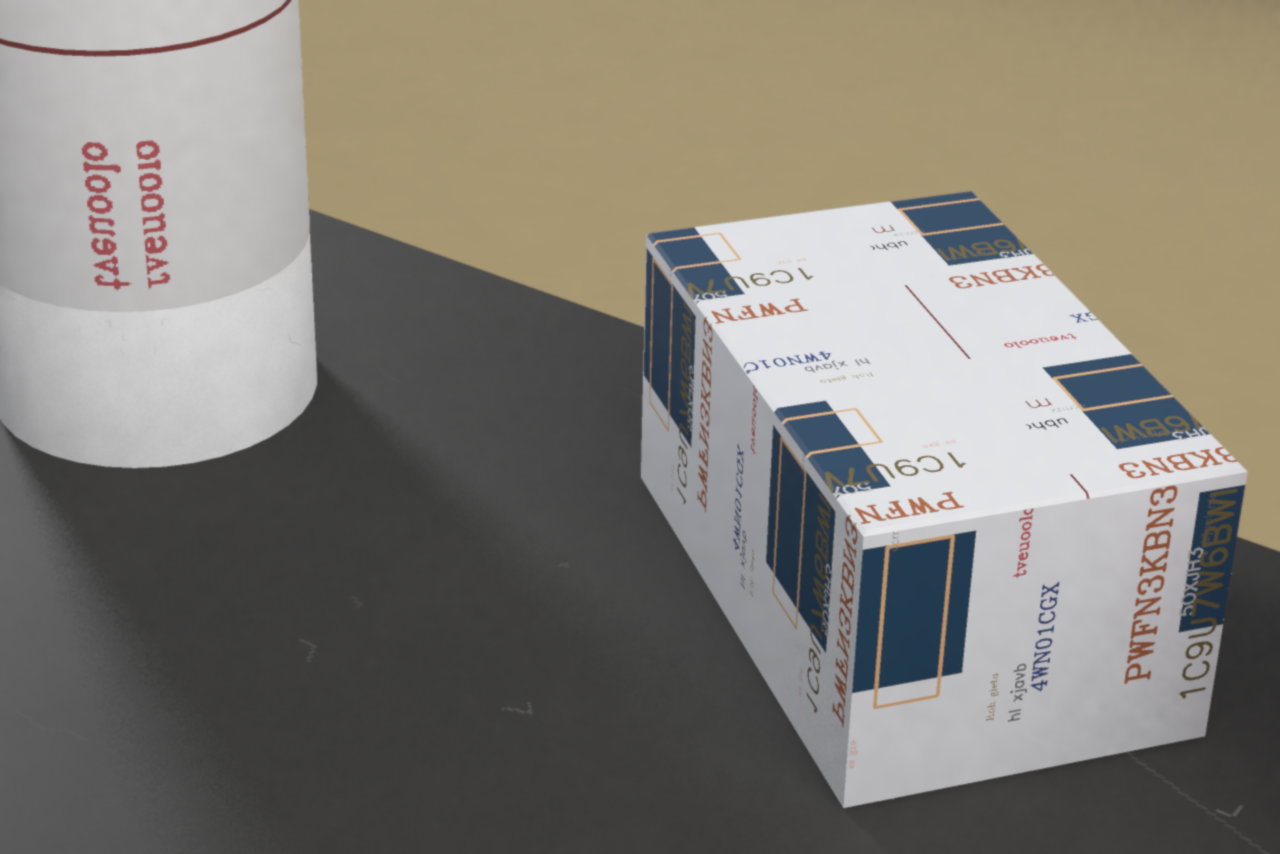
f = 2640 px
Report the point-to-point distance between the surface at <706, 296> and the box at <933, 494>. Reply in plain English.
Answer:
About 84 mm apart.
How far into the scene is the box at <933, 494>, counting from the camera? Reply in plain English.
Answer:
I'd say 475 mm.
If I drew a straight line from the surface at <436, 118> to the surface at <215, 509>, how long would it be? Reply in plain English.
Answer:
About 2372 mm apart.
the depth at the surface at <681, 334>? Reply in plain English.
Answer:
It's 550 mm away.
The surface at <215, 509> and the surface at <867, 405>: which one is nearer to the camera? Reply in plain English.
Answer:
The surface at <867, 405>, by the look of it.
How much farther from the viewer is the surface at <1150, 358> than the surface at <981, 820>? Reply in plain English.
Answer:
About 1991 mm.
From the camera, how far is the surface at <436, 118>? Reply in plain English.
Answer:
I'd estimate 2922 mm.
